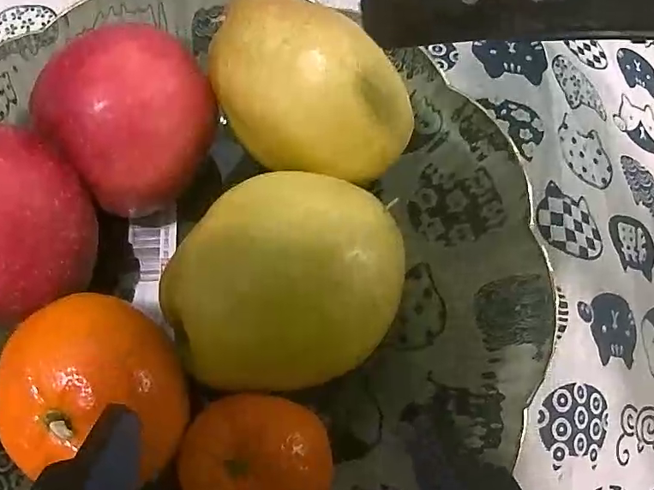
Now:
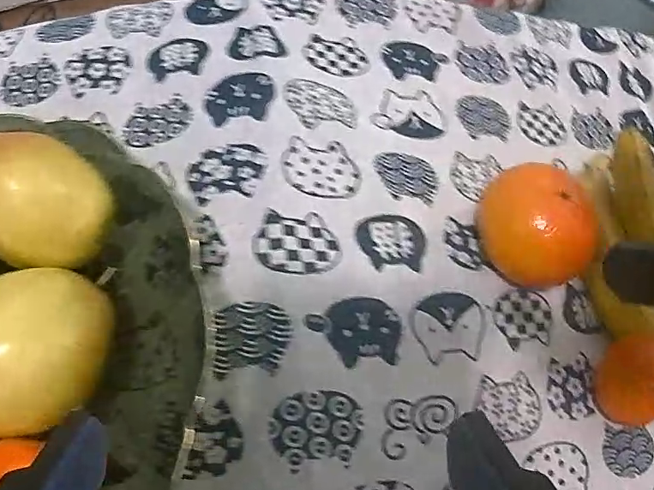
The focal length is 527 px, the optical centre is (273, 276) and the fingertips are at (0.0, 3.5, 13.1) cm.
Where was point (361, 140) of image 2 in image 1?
[609, 136]
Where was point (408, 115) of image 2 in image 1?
[638, 124]
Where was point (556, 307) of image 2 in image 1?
out of view
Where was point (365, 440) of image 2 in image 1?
[607, 442]
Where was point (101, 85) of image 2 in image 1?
out of view
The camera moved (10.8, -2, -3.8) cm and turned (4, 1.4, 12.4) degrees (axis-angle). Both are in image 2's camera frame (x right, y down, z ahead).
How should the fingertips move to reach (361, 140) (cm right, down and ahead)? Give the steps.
Same point in image 1: (609, 136)
Lens distortion: too large to triangulate
Depth ~ 28.6 cm
Right of the camera ~ 4.9 cm
Down from the camera ~ -7.6 cm
From the fingertips = (right, down, depth) - fingertips = (4.9, -7.6, 28.6) - (0.0, 3.5, 13.1) = (4.9, -11.1, 15.5) cm
Between the fingers? no
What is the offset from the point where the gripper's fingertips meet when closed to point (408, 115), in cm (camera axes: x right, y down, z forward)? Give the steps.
Same point in image 1: (638, 124)
Lens distortion: too large to triangulate
Depth ~ 30.2 cm
Right of the camera ~ 8.2 cm
Down from the camera ~ -9.8 cm
From the fingertips = (right, down, depth) - fingertips = (8.2, -9.8, 30.2) - (0.0, 3.5, 13.1) = (8.2, -13.3, 17.1) cm
Between the fingers? no
